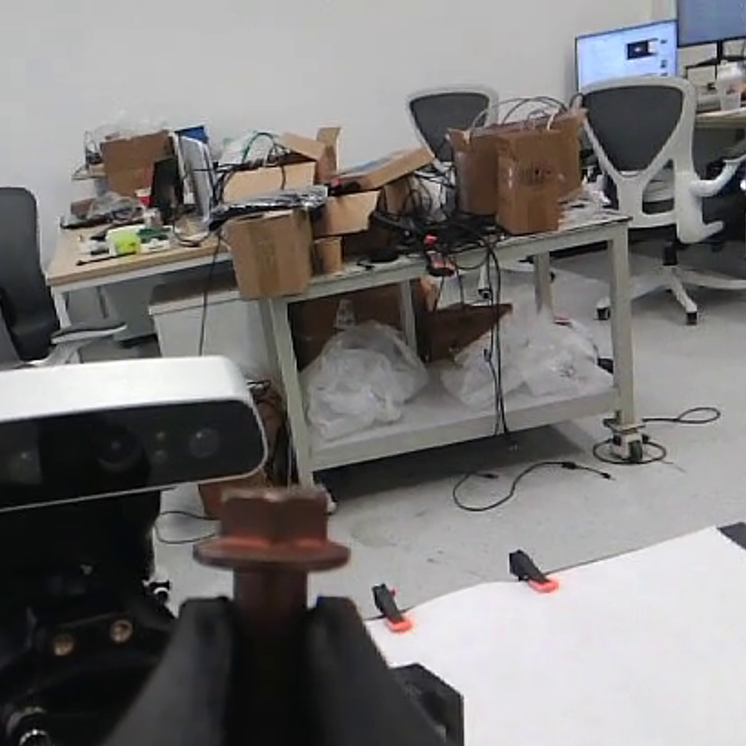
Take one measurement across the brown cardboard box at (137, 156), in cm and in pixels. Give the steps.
Real span ≈ 20.4 cm
Endpoints: (134, 137), (143, 191)
Apparent span = √((143 - 134)² + (191 - 137)²) = 55 px
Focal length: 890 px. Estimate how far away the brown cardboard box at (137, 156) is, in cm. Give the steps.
Distance = focal length · real span / apparent span = 890 · 20.4 / 55 = 330.1 cm
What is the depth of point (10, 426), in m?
0.165
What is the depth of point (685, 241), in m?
3.089
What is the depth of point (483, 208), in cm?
230.8
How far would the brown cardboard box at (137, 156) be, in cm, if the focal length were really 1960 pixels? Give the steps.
Distance = focal length · real span / apparent span = 1960 · 20.4 / 55 = 727.0 cm
